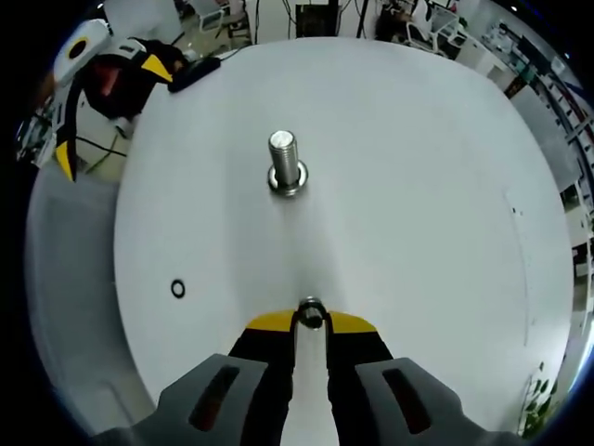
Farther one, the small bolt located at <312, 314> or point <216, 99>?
point <216, 99>
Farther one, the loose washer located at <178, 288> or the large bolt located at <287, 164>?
the loose washer
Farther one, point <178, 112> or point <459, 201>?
point <178, 112>
